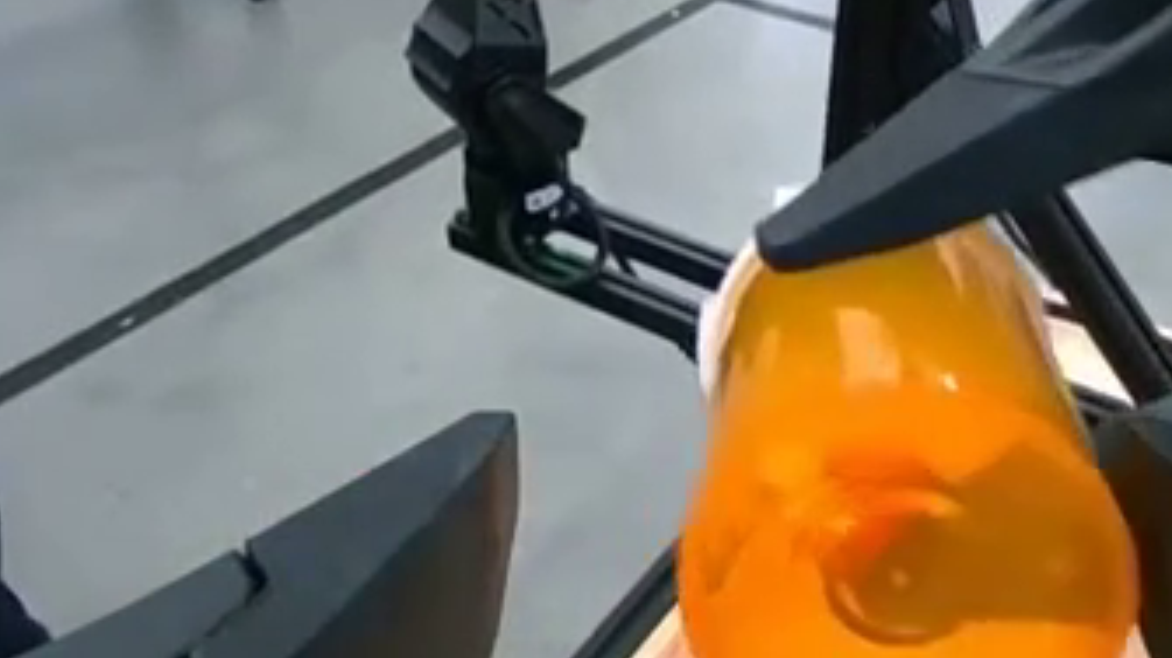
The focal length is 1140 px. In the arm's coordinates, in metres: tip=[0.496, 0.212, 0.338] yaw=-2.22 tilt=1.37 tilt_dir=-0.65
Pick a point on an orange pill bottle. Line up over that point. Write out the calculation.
Orange pill bottle: at (904, 554)
Spot straight below the gripper: (819, 461)
Error right in the picture: about 0.006 m
Error up in the picture: about -0.016 m
Picture right, in the arm's axes = (cos(yaw), sin(yaw)) = (cos(-2.22), sin(-2.22)) = (-0.605, -0.797)
Picture up, in the arm's axes = (-sin(yaw), cos(yaw)) = (0.797, -0.605)
Move = error right * picture right + error up * picture up = 0.006 * (-0.605, -0.797) + (-0.016) * (0.797, -0.605) = (-0.016, 0.005) m
New position = tip + move = (0.496, 0.212) + (-0.016, 0.005) = (0.480, 0.217) m
Distance to move = sqrt((-0.016)^2 + 0.005^2) = 0.017 m
Lined up before moving (within 0.02 m)? 0.017 < 0.02, so yes
